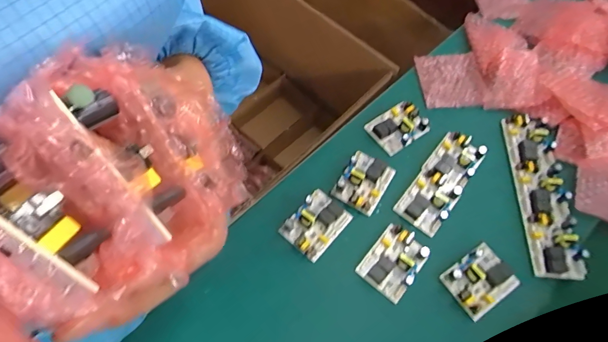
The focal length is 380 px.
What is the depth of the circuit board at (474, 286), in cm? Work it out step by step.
Opposite edges: (458, 304), (507, 263)
True span ≈ 7.8 cm
Span in pixels = √((507 − 458)² + (304 − 263)²) = 64 px
Distance from the camera = focal length × true span / span in pixels = 380 × 7.8 / 64 = 46.3 cm
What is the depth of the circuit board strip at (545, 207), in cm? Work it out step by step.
Opposite edges: (525, 114), (563, 279)
True span ≈ 23.6 cm
Span in pixels = √((563 − 525)² + (279 − 114)²) = 169 px
Distance from the camera = focal length × true span / span in pixels = 380 × 23.6 / 169 = 53.1 cm
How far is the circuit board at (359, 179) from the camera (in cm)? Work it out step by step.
Opposite edges: (377, 158), (350, 206)
True span ≈ 7.7 cm
Span in pixels = √((377 − 350)² + (206 − 158)²) = 55 px
Distance from the camera = focal length × true span / span in pixels = 380 × 7.7 / 55 = 53.2 cm
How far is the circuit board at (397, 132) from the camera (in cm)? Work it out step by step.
Opposite edges: (373, 139), (418, 108)
True span ≈ 8.3 cm
Span in pixels = √((418 − 373)² + (139 − 108)²) = 55 px
Distance from the camera = focal length × true span / span in pixels = 380 × 8.3 / 55 = 57.3 cm
